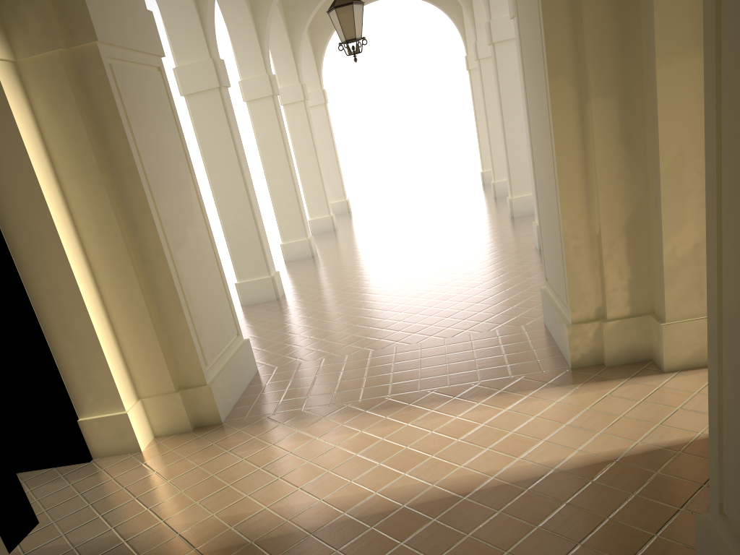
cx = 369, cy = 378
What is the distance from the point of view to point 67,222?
5.68m

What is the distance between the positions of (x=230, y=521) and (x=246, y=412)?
207 cm

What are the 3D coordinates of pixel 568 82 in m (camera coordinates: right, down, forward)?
(1.60, -2.39, 5.11)

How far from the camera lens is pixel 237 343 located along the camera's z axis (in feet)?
24.4

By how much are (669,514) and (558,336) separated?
2975mm

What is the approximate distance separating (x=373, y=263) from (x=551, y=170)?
7222mm

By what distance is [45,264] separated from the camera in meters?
5.64

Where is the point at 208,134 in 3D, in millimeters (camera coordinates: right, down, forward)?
(-2667, -4036, 10451)

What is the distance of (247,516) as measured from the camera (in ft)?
15.5

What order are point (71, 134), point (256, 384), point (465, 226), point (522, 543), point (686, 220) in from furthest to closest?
point (465, 226)
point (256, 384)
point (71, 134)
point (686, 220)
point (522, 543)

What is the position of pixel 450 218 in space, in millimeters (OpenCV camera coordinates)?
(2039, -4045, 16013)

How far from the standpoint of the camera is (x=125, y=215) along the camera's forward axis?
5.82 m

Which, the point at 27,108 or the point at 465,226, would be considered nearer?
the point at 27,108

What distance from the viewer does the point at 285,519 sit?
179 inches

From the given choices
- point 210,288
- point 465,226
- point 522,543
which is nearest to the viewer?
point 522,543

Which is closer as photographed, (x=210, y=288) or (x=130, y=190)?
(x=130, y=190)

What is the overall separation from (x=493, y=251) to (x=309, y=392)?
5.93 metres

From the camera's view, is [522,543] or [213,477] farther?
[213,477]

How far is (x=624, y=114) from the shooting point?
5.08 m

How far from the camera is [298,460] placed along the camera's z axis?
538cm

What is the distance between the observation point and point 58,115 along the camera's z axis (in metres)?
5.44

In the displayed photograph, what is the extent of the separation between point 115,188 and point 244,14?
9.21 meters

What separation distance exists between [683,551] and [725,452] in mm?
1000
